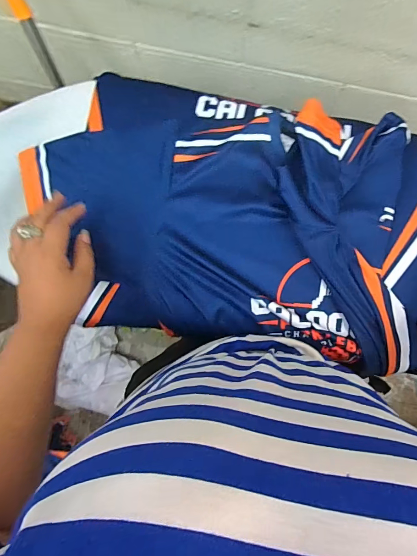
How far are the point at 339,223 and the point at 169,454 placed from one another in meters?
0.389

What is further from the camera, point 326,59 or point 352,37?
point 326,59

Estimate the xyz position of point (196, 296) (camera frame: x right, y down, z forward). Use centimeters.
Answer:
(-1.2, 2.8, 48.7)

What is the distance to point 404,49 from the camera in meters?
0.546

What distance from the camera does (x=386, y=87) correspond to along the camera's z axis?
0.627 metres

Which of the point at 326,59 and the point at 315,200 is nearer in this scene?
the point at 315,200

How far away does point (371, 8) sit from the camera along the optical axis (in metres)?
0.494

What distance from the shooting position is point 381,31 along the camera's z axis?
52.7 centimetres

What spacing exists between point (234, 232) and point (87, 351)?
0.852 metres

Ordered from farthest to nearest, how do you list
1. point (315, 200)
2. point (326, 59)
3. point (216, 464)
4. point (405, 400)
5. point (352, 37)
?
point (405, 400)
point (326, 59)
point (352, 37)
point (315, 200)
point (216, 464)

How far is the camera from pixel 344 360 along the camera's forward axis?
1.561 feet

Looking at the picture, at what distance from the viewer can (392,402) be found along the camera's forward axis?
1158mm

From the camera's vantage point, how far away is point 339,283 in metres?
0.459

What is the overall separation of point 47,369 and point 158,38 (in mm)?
606

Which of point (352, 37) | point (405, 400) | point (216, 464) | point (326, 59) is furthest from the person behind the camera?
point (405, 400)

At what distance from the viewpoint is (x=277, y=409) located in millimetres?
197

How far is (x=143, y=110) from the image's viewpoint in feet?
1.653

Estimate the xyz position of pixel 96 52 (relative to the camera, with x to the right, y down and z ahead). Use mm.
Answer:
(-211, -437, 736)

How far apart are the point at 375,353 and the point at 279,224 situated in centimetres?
22.5

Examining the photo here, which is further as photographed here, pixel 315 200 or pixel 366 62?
pixel 366 62

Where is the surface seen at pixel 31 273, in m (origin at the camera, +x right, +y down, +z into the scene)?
(-0.182, -0.002, 0.391)

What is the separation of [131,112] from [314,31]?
0.329 m

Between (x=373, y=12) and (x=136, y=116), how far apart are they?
0.374 metres
